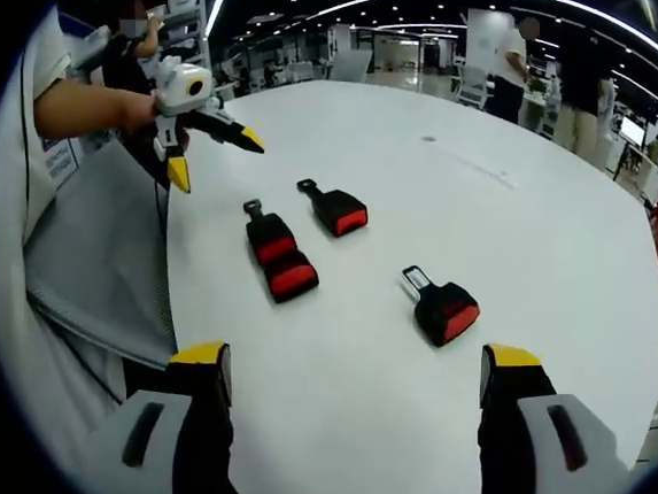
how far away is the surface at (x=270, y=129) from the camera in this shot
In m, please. 0.758 meters.
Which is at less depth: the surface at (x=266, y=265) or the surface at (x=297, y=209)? The surface at (x=266, y=265).
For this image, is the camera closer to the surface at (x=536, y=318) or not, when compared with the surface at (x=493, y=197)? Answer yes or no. Yes.
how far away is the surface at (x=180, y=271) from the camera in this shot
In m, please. 0.292 meters.
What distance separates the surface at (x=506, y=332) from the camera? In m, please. 0.192 meters.
